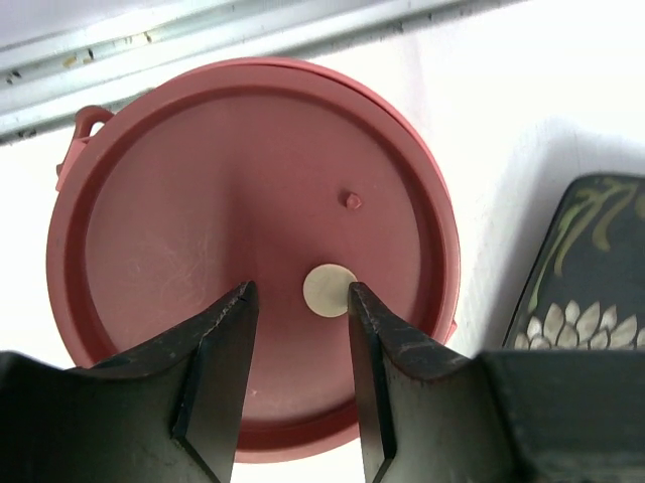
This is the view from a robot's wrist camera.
1. Point to a small nub, then give the depth in inches.
(352, 199), 5.7 in
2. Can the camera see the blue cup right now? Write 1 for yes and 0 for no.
0
